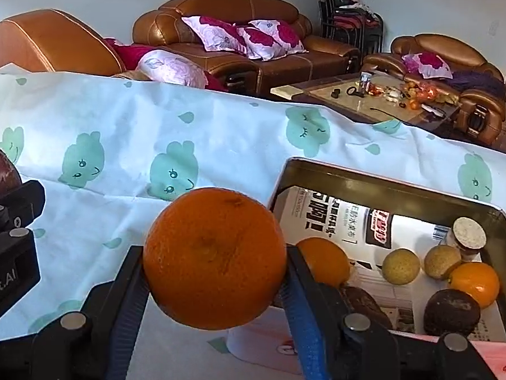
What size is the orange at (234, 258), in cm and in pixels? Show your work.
Physical size ~ 4.4 cm
Edges: (142, 258), (286, 258)
Size in pixels = 286 - 142 = 144 px
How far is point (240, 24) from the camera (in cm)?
283.4
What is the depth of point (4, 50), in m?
1.296
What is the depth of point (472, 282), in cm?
17.0
